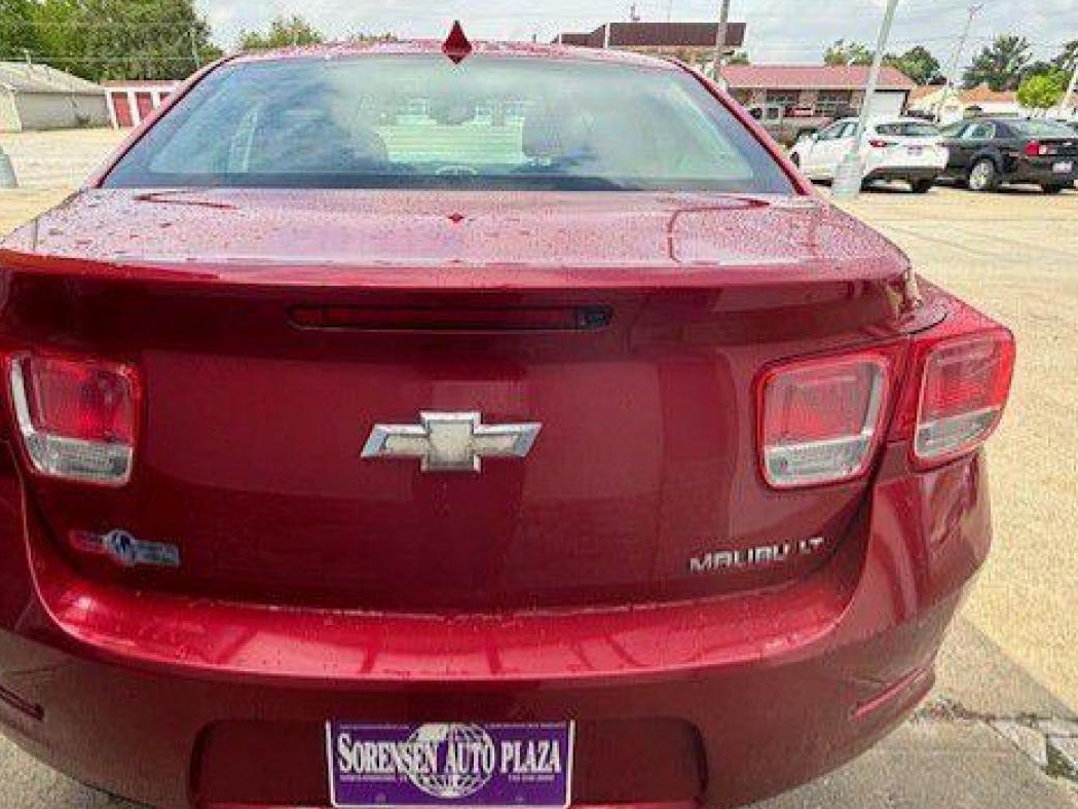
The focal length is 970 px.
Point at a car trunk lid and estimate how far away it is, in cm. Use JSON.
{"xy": [449, 338], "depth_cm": 121.3}
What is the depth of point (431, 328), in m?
1.212
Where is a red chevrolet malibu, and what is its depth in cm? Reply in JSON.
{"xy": [443, 450], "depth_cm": 123.5}
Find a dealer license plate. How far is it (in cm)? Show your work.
Location: (450, 765)
Edges: (326, 765), (568, 768)
Apparent span = √((568 - 326)² + (768 - 765)²) = 242 px
Real span ≈ 34.2 cm
Depth = focal length · real span / apparent span = 970 · 34.2 / 242 = 137.1 cm
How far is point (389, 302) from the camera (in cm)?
119.7
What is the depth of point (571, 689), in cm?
129.9
